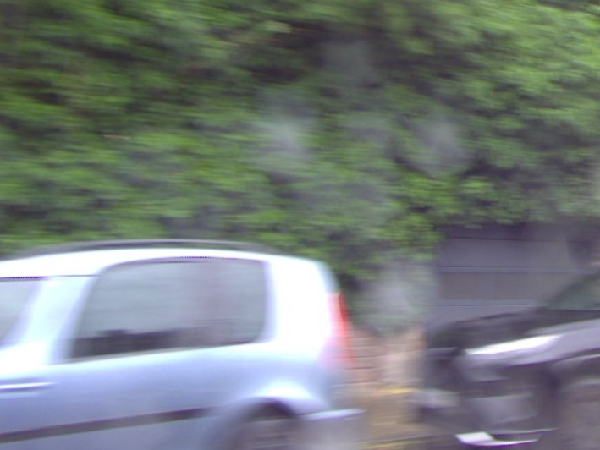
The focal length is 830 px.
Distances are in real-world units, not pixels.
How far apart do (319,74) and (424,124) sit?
1374 millimetres

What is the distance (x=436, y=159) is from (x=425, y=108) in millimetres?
671

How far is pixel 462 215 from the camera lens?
34.3ft

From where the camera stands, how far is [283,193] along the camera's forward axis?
31.4 feet

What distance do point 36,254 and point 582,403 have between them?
5601 mm

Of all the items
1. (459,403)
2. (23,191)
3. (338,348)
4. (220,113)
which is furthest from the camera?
(220,113)

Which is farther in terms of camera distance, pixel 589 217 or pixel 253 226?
pixel 589 217

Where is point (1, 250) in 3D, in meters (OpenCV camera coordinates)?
(-2.81, 0.25, 8.86)

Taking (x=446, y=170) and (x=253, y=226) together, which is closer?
(x=253, y=226)

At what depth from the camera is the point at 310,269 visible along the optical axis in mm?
9678

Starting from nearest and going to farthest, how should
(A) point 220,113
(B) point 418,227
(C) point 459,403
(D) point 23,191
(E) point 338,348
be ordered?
(E) point 338,348 → (C) point 459,403 → (D) point 23,191 → (A) point 220,113 → (B) point 418,227

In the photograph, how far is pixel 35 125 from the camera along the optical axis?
29.8 feet

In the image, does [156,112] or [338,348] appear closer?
[338,348]

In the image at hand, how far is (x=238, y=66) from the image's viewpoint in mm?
9396

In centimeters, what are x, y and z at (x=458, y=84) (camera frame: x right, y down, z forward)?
(189, -163, 986)

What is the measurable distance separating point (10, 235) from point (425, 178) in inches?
176

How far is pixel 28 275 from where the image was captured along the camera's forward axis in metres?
8.80

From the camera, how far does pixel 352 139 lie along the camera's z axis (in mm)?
9709

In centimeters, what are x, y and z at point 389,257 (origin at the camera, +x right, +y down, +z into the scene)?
(108, 37, 1004)

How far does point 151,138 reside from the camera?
9.29 metres

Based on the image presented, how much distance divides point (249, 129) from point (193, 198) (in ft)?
3.24

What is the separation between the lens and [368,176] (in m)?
9.73

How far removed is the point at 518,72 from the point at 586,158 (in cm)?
146
